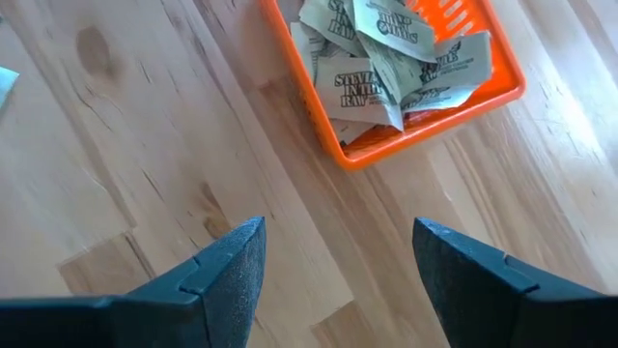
Q: gripper axis vs the sweetener packet at (357,101): inside 20 mm? Answer yes or no.
A: No
Q: For this image, determine the depth of the sweetener packet at (357,101).
A: 175 mm
Q: Along the gripper's forward direction, how far do the fingertips have left to the orange bin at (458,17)?
A: 104 mm
Q: sideways move needed to align with the orange bin?
A: Right: 73 mm
